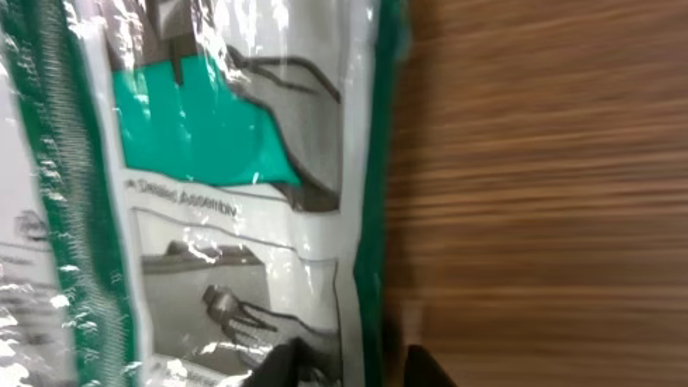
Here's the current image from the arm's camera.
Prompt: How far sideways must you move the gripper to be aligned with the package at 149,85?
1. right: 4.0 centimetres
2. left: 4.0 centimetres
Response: 2.

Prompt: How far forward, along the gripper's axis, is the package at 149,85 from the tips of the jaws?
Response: 1.9 centimetres

